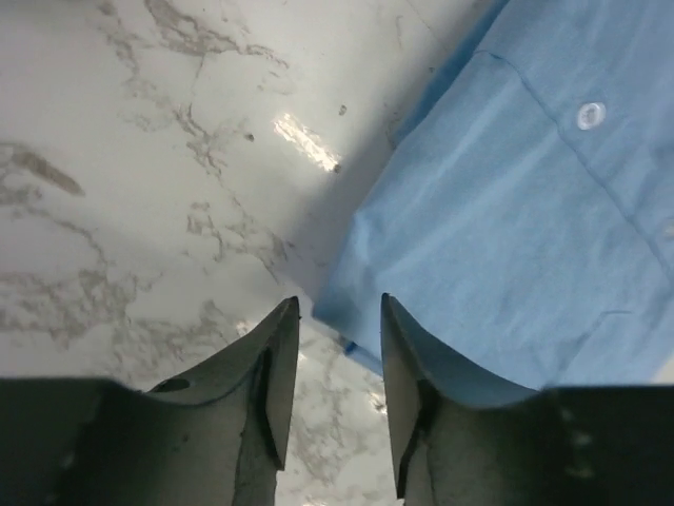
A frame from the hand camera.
From this vantage point, how far off is the shirt near (x=527, y=232) in centimetres? Number only.
18.5

From this vantage point, how far off is point (x=272, y=105) in centimetres? Number only.
15.1

From this vantage point, how far off is point (x=25, y=138) in centimetres? Number only.
12.3

From this vantage point, how far off is point (x=614, y=167) in centimetres? Number only.
19.1

From this vantage point, how far off is point (x=38, y=357) in centimetres? Number only.
13.8

From this vantage point, how far off is point (x=31, y=112) in centimetres? Number only.
12.2

How far is point (x=239, y=304) from where the picture was taken in centimetres? Number only.
16.4

